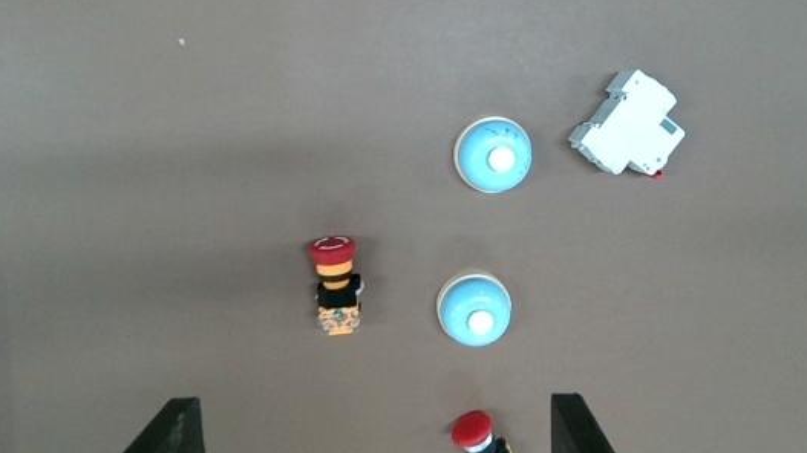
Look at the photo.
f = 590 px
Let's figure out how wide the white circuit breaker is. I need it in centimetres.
6.8 cm
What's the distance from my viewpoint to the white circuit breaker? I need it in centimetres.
47.5 cm
